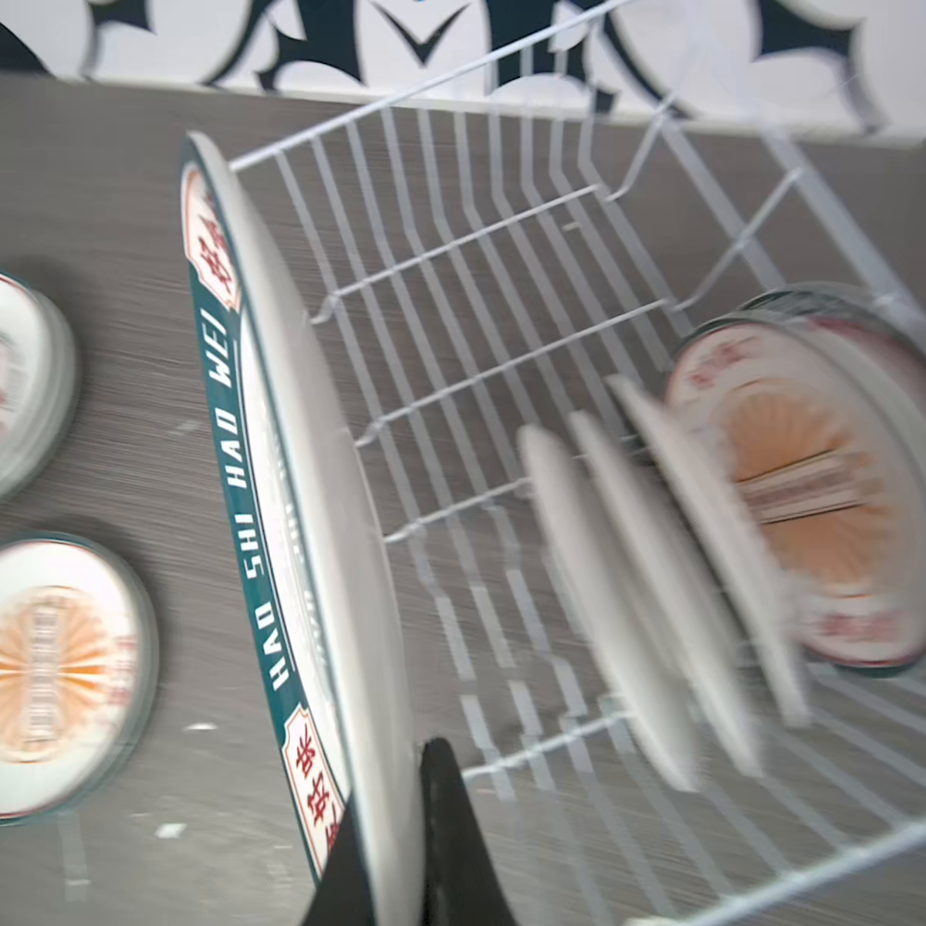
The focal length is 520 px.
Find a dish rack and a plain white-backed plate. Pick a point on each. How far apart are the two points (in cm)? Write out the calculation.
Dish rack: pixel (483, 281), depth: about 42.8 cm
Plain white-backed plate: pixel (581, 535), depth: about 21.4 cm
Offset across the image: about 17.0 cm
Depth offset = 42.8 - 21.4 = 21.4 cm
Straight-line distance = sqrt(offset across the image^2 + depth offset^2) = sqrt(17.0^2 + 21.4^2) = 27.3 cm
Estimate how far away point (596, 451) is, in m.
0.232
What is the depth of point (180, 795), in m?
0.355
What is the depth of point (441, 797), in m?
0.077
